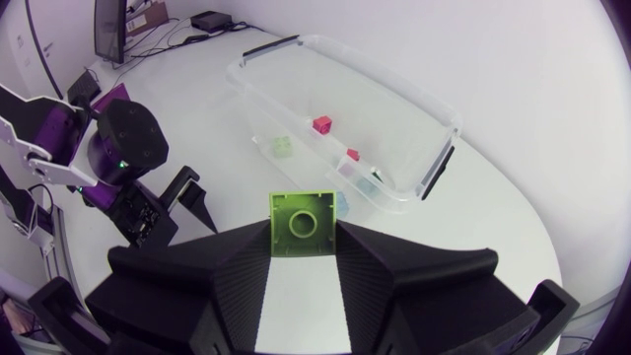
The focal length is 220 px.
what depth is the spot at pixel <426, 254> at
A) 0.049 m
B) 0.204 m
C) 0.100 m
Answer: A)
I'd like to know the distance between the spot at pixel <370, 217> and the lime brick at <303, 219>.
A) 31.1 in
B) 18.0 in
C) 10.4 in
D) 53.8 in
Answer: C)
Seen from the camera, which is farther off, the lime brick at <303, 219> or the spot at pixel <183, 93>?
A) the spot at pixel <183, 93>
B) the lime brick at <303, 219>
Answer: A)
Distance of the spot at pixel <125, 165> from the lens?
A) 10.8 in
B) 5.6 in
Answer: B)
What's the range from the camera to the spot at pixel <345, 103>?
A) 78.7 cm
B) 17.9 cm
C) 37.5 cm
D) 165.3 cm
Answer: C)
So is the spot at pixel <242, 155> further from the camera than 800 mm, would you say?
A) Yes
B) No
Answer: B)
